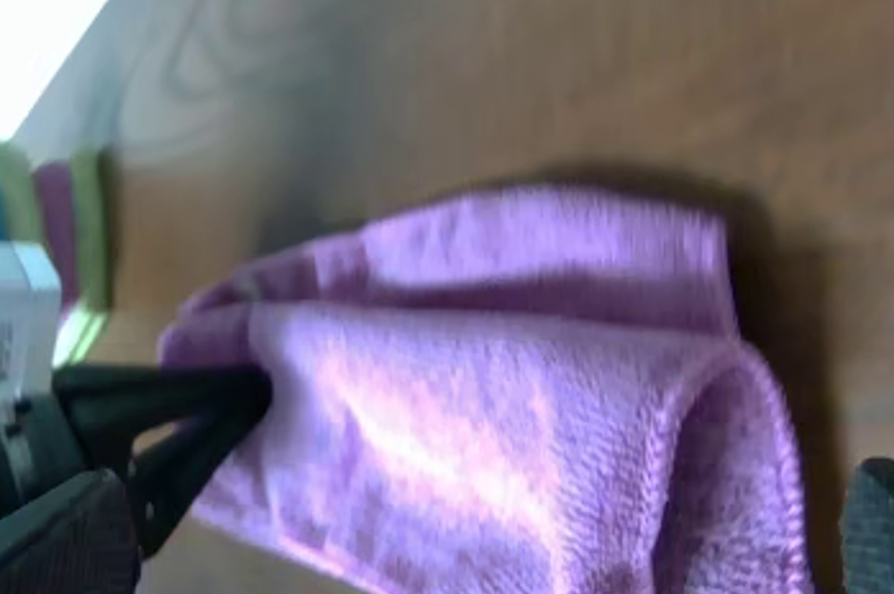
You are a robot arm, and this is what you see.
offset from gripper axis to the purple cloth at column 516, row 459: 0.009 m to the right and 0.049 m down
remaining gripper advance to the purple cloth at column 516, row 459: 0.069 m
